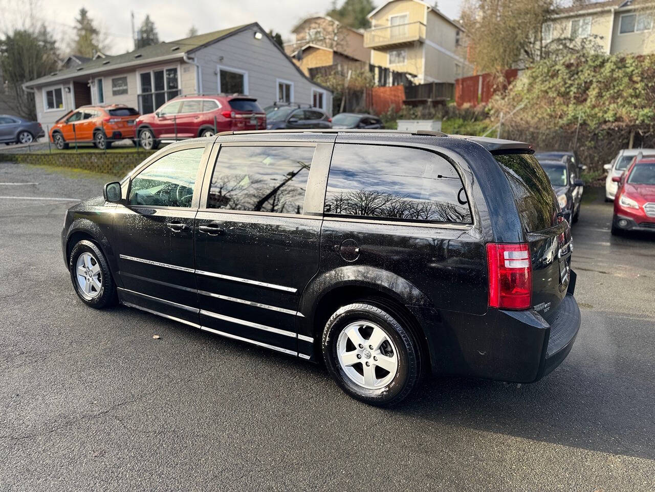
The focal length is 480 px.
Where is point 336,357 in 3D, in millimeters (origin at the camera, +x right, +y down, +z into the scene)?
(64, 792, 3398)

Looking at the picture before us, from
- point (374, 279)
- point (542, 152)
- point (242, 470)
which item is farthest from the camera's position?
point (542, 152)

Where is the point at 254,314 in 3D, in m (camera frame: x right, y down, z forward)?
(-0.57, 0.53, 3.71)

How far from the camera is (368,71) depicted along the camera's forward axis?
33.6 metres

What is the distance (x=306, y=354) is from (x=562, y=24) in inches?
1152

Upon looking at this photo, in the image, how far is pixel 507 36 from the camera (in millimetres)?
24578

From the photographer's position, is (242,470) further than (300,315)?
No

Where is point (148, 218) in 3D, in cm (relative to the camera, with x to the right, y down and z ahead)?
(-161, -25, 429)

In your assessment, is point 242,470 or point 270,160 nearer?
point 242,470

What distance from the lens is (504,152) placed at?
3246 millimetres

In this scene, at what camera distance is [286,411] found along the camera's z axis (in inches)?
126

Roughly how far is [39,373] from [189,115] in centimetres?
1325

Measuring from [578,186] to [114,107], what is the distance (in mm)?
16317

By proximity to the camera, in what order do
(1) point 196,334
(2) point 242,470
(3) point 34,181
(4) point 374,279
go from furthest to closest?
(3) point 34,181, (1) point 196,334, (4) point 374,279, (2) point 242,470

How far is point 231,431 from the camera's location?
2.97 metres

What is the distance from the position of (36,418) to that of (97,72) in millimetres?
24979

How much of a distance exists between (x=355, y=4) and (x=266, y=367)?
63.6 metres

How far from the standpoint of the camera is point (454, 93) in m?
30.0

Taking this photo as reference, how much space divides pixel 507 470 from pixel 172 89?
22229 millimetres

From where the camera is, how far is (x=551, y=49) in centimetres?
2381

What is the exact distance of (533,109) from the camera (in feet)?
63.5

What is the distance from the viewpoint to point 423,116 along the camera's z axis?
28094 millimetres
